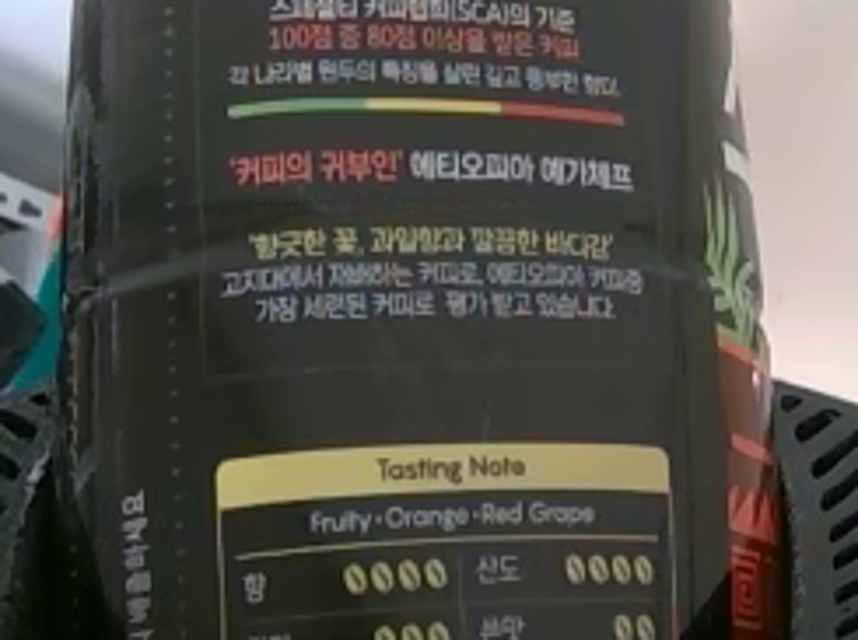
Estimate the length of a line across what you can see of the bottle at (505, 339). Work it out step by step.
Actual span ≈ 5.2 cm
Edge pixels: (69, 347), (762, 335)
Apparent span = √((762 - 69)² + (347 - 335)²) = 693 px
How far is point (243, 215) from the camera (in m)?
0.095
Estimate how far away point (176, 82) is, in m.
0.098
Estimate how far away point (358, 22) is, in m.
0.098
